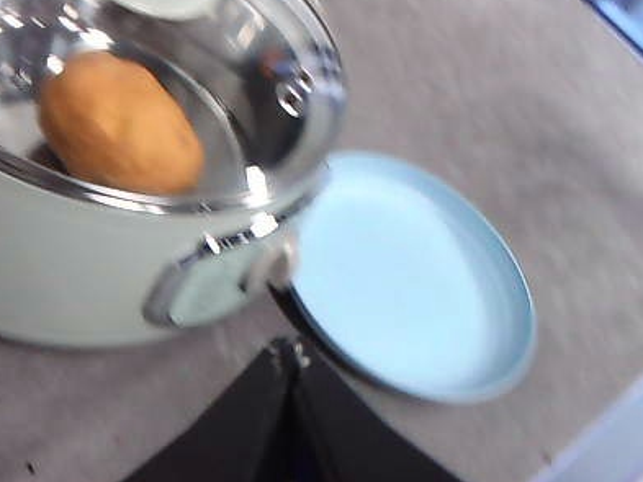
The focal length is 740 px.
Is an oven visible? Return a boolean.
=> false
Figure out the depth difference between pixel (349,174) and the closer pixel (350,324)
=> 7.7 cm
Do you see an orange-brown potato anywhere? Return a boolean.
=> true
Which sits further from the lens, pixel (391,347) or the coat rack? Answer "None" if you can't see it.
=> None
Estimate how far from the lens pixel (540,422) is.
=> 51.3 cm
